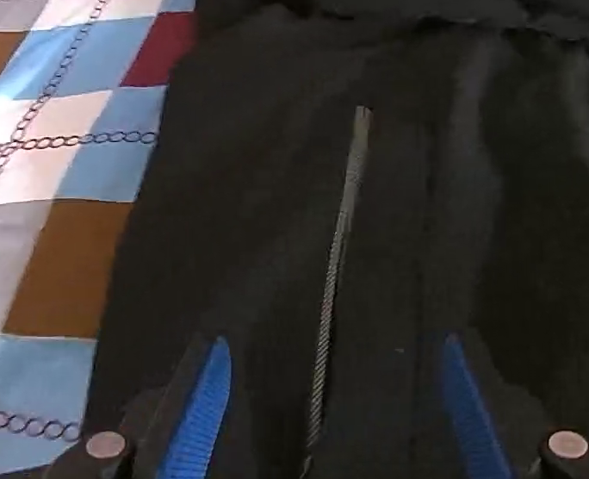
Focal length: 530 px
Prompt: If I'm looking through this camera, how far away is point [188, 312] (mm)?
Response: 173

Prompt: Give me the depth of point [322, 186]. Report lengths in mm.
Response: 200

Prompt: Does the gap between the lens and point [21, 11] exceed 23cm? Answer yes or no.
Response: Yes

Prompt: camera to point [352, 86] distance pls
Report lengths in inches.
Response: 9.2

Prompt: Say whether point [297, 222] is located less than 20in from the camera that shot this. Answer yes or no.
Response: Yes

